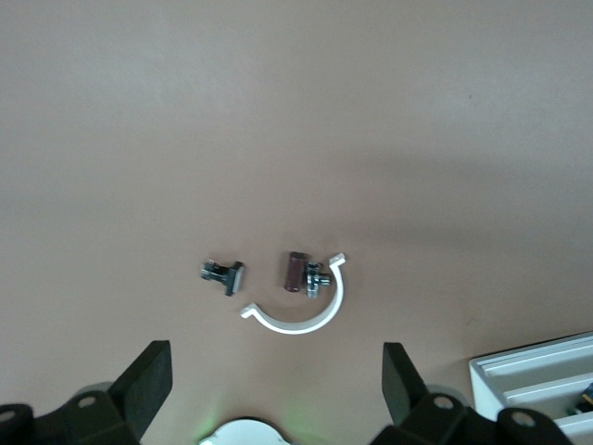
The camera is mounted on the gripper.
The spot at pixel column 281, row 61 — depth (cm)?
50.8 centimeters.
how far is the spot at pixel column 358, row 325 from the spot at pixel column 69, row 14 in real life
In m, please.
~0.645 meters
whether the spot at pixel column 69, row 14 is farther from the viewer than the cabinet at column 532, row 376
No.
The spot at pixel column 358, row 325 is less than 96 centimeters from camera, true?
Yes.
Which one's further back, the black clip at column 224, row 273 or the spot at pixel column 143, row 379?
The black clip at column 224, row 273.
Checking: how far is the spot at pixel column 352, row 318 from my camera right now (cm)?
Approximately 63.5 centimeters.
